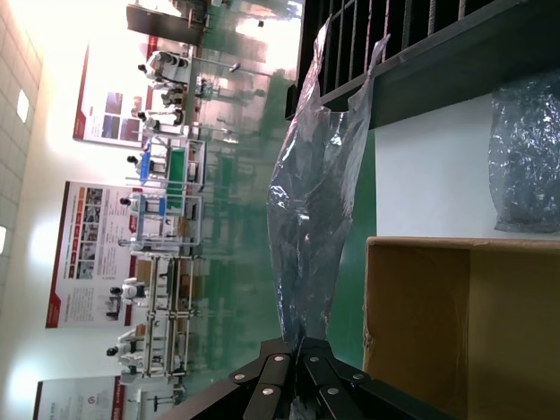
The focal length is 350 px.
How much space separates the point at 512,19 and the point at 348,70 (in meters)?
0.247

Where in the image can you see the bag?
(317,201)

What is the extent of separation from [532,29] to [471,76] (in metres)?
0.098

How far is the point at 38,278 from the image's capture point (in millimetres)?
5574

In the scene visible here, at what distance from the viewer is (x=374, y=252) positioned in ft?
1.198

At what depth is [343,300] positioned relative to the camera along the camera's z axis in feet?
6.610

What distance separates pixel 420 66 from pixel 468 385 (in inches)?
14.71

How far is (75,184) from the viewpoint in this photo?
19.351 ft

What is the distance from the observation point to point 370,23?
469 mm

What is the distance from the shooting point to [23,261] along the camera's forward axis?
5528mm

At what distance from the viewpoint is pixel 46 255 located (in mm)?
5625

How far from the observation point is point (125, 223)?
6.096 m

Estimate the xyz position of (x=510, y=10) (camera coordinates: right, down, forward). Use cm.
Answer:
(18.4, -15.9, 27.6)

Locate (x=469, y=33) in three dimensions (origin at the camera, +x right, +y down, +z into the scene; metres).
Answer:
(0.171, -0.159, 0.313)
